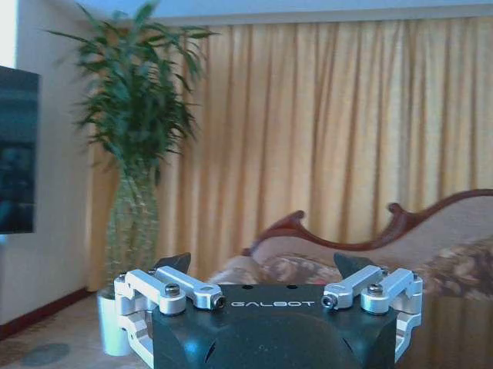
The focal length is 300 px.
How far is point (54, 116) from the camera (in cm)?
222.9
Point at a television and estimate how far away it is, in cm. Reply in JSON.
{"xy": [19, 86], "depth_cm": 174.3}
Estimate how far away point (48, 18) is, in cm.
212.2
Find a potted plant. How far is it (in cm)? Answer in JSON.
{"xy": [141, 118], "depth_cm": 179.4}
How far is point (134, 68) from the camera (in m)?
1.945
